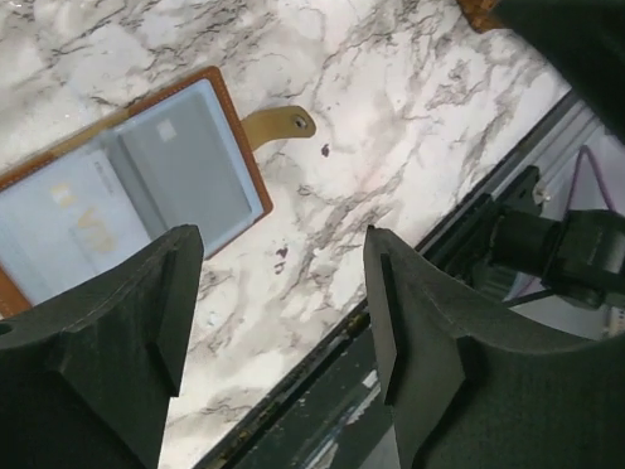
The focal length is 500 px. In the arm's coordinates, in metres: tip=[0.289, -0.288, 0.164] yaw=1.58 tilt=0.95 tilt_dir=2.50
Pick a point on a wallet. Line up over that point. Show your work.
Wallet: at (166, 163)
Going straight down, the gripper lands at: (115, 178)
Error right in the image ≈ 0.029 m
Error up in the image ≈ 0.006 m
Image right, in the arm's axes = (cos(yaw), sin(yaw)) = (cos(1.58), sin(1.58)) = (-0.009, 1.000)
Image up, in the arm's axes = (-sin(yaw), cos(yaw)) = (-1.000, -0.009)
Move = error right × image right + error up × image up = 0.029 × (-0.009, 1.000) + 0.006 × (-1.000, -0.009) = (-0.006, 0.029) m
Target = tip + move = (0.289, -0.288) + (-0.006, 0.029) = (0.283, -0.259) m
Length of the move = √((-0.006)² + 0.029²) = 0.030 m
Lined up to begin with (within 0.02 m)? 0.030 ≥ 0.02, so no
